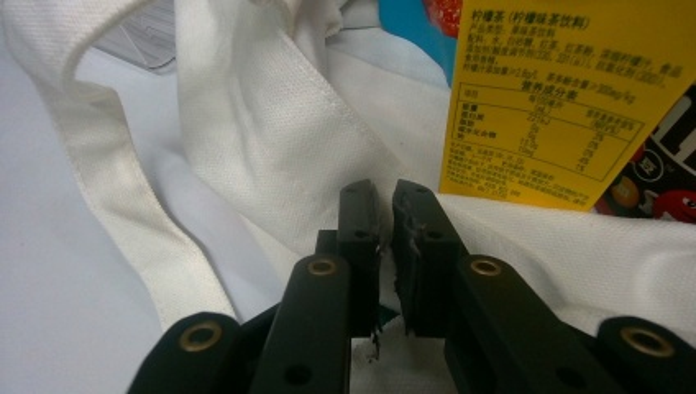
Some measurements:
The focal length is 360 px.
A string stretched from the white bag fabric located at (271, 148) to the yellow drink carton located at (567, 99) would measure 75 millimetres.
Relative to the camera, the yellow drink carton located at (567, 99) sits at a depth of 76 millimetres.
The estimated depth of the white bag fabric located at (271, 148) from the camera is 103 millimetres.
From the camera's viewpoint, the closer of the surface at (311, 299) and the surface at (634, 253) is the surface at (311, 299).
